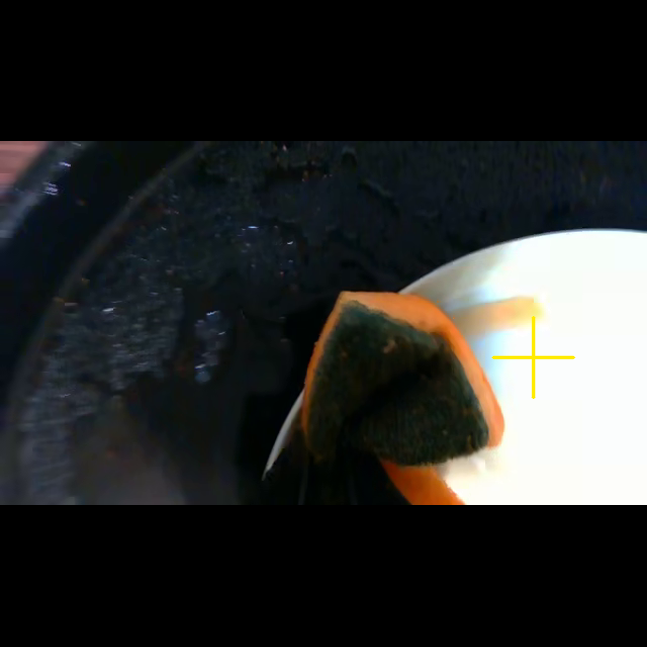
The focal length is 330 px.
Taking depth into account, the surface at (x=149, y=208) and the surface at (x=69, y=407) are 71mm apart.
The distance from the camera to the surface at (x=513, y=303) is 105mm.
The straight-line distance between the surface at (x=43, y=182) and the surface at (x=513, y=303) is 158mm.
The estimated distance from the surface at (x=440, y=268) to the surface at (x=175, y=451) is 105mm.
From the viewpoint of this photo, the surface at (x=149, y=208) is 106mm away.
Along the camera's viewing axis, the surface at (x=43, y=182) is 107mm out.
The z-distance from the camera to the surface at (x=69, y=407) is 107mm.
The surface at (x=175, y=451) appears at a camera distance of 107mm.
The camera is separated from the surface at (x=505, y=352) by 105mm.
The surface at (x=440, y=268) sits 106mm from the camera.
